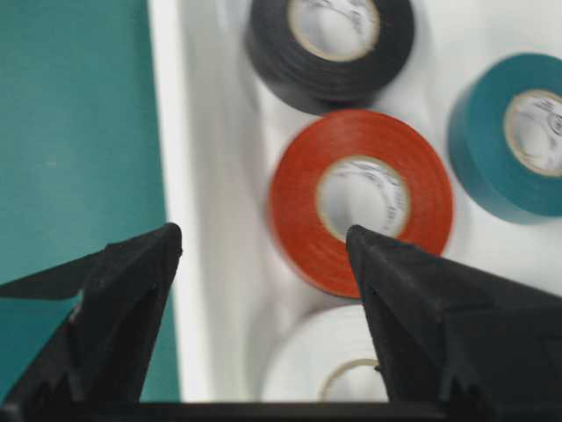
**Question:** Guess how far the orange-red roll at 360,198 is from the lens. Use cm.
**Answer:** Roughly 24.2 centimetres from the viewpoint.

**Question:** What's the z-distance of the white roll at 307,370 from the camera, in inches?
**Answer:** That's 8.3 inches.

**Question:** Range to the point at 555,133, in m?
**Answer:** The depth is 0.258 metres.

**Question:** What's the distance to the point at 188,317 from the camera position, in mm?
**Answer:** Roughly 185 millimetres.

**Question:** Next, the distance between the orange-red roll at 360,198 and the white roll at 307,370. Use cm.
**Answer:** 7.6 centimetres or so.

